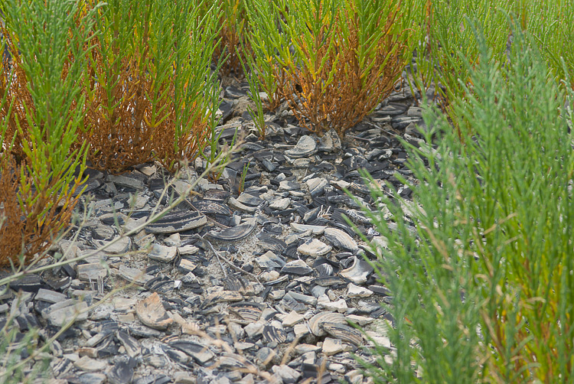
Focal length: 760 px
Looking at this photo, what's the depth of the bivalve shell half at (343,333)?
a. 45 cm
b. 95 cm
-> b. 95 cm
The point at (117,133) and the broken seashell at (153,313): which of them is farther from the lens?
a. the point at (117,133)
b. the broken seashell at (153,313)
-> a. the point at (117,133)
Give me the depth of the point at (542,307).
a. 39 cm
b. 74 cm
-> b. 74 cm
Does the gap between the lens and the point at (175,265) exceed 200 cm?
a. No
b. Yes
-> a. No
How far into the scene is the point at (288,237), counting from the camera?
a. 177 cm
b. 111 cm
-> b. 111 cm
